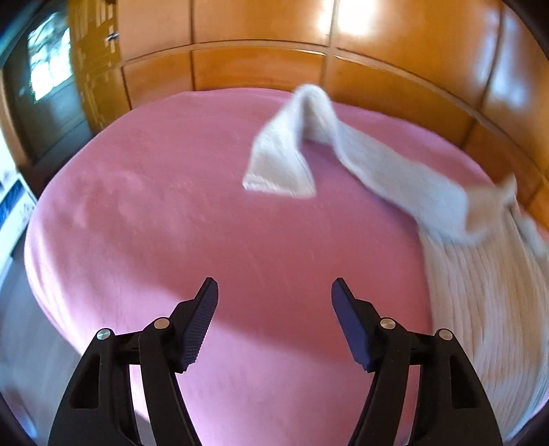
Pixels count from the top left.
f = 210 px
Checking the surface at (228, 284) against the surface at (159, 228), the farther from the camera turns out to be the surface at (159, 228).
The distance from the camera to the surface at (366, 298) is 6.5 in.
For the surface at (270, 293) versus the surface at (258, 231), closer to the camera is the surface at (270, 293).
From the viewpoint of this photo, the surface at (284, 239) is 7.8 in away.
